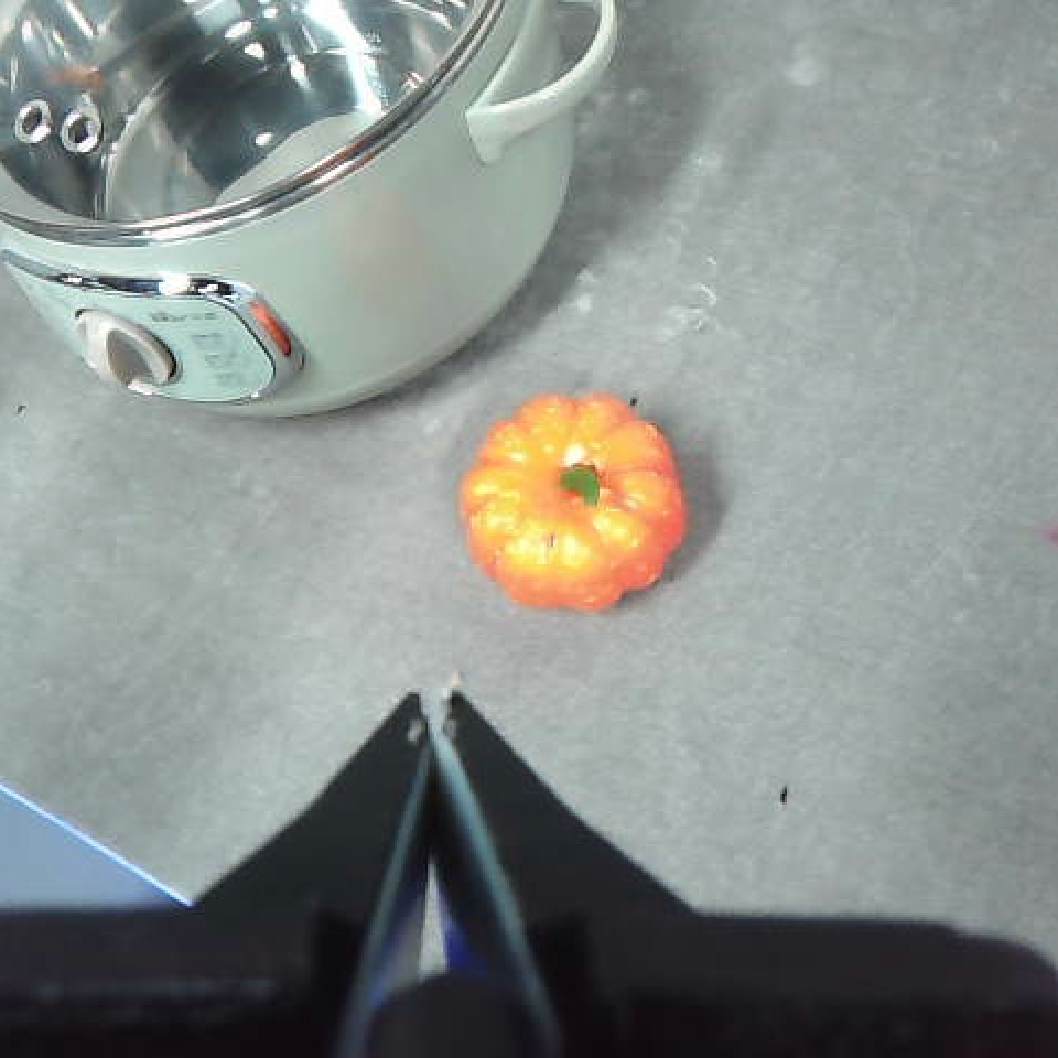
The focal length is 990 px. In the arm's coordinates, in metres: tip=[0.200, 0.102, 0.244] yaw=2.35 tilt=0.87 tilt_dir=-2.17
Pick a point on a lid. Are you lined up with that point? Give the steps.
Lid: pixel (95, 120)
Where the gripper would land if it went straight down: (574, 917)
Gap right in the picture ≈ -0.201 m
Gap up in the picture ≈ 0.346 m
Picture right, in the arm's axes = (cos(yaw), sin(yaw)) = (cos(2.35), sin(2.35)) = (-0.703, 0.711)
Picture up, in the arm's axes = (-sin(yaw), cos(yaw)) = (-0.711, -0.703)
Move = gap right × picture right + gap up × picture up = -0.201 × (-0.703, 0.711) + 0.346 × (-0.711, -0.703) = (-0.105, -0.386) m
Goal = tip + move = (0.200, 0.102) + (-0.105, -0.386) = (0.095, -0.284) m
Length of the move = √((-0.105)² + (-0.386)²) = 0.400 m
Lined up (within 0.02 m)? 0.400 ≥ 0.02, so no
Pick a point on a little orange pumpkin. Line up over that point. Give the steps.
Little orange pumpkin: pixel (571, 490)
Where the gripper would land if it went straight down: (574, 917)
Gap right in the picture ≈ 0.011 m
Gap up in the picture ≈ 0.134 m
Picture right, in the arm's axes = (cos(yaw), sin(yaw)) = (cos(2.35), sin(2.35)) = (-0.703, 0.711)
Picture up, in the arm's axes = (-sin(yaw), cos(yaw)) = (-0.711, -0.703)
Move = gap right × picture right + gap up × picture up = 0.011 × (-0.703, 0.711) + 0.134 × (-0.711, -0.703) = (-0.103, -0.086) m
Goal = tip + move = (0.200, 0.102) + (-0.103, -0.086) = (0.097, 0.016) m
Length of the move = √((-0.103)² + (-0.086)²) = 0.134 m
Lined up before the move (within 0.02 m)? 0.134 ≥ 0.02, so no
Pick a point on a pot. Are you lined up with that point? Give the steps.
Pot: pixel (267, 203)
Where the gripper would land if it went straight down: (574, 917)
Gap right in the picture ≈ -0.078 m
Gap up in the picture ≈ 0.202 m
Picture right, in the arm's axes = (cos(yaw), sin(yaw)) = (cos(2.35), sin(2.35)) = (-0.703, 0.711)
Picture up, in the arm's axes = (-sin(yaw), cos(yaw)) = (-0.711, -0.703)
Move = gap right × picture right + gap up × picture up = -0.078 × (-0.703, 0.711) + 0.202 × (-0.711, -0.703) = (-0.089, -0.197) m
Goal = tip + move = (0.200, 0.102) + (-0.089, -0.197) = (0.111, -0.095) m
Length of the move = √((-0.089)² + (-0.197)²) = 0.216 m
Lined up (within 0.02 m)? 0.216 ≥ 0.02, so no
